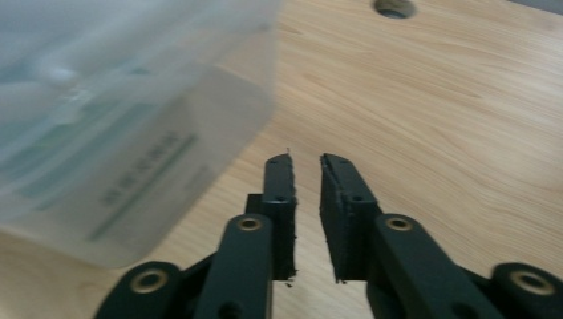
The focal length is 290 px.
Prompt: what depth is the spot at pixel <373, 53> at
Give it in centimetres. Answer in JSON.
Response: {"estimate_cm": 27.9}

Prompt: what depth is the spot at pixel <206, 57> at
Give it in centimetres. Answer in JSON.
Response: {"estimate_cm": 13.0}

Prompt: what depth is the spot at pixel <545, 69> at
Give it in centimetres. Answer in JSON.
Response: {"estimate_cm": 26.8}

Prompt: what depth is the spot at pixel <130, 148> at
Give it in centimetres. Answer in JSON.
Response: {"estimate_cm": 11.8}

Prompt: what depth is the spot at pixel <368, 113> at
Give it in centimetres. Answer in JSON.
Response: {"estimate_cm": 23.6}

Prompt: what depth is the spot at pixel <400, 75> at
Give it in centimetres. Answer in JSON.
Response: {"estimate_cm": 26.2}

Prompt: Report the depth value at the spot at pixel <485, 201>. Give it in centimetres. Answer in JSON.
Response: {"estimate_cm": 19.2}

